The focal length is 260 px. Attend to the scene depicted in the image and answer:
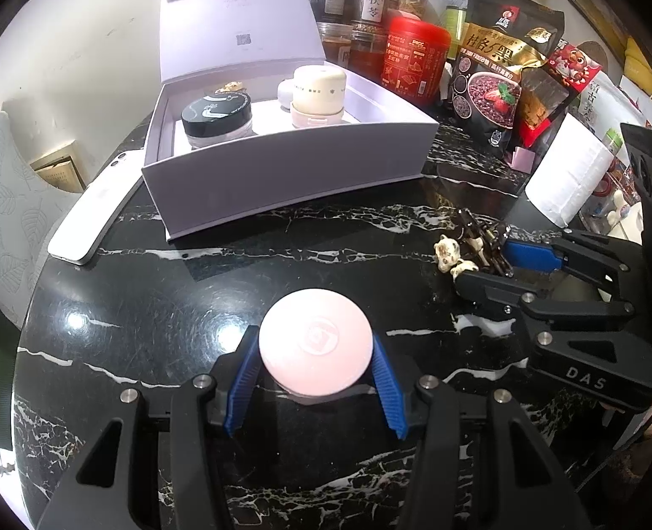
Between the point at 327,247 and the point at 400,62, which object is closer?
the point at 327,247

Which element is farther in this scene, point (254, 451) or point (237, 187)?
point (237, 187)

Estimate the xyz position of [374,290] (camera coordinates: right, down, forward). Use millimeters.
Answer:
(29, 15, 151)

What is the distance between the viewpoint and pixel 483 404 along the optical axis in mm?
67

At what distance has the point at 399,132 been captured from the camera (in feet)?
0.56

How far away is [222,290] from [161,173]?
7.6cm

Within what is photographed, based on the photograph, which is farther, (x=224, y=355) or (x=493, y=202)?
(x=493, y=202)

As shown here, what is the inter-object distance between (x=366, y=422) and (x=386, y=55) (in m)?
0.47

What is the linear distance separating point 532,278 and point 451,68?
42.8 centimetres

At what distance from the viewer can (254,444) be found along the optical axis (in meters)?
0.10

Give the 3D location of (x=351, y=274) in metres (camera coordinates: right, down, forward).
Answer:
(0.015, 0.006, 0.155)

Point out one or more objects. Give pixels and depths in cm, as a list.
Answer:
- glossy black marble counter (156, 329): 12.0 cm
- pink compact (315, 346): 10.5 cm

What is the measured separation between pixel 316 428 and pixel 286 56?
388 mm

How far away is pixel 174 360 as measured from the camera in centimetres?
11.2

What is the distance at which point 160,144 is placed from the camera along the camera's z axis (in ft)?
0.53

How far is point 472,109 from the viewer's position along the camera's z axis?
290 millimetres

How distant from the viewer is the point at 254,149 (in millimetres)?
135

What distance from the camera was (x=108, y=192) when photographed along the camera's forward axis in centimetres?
16.7
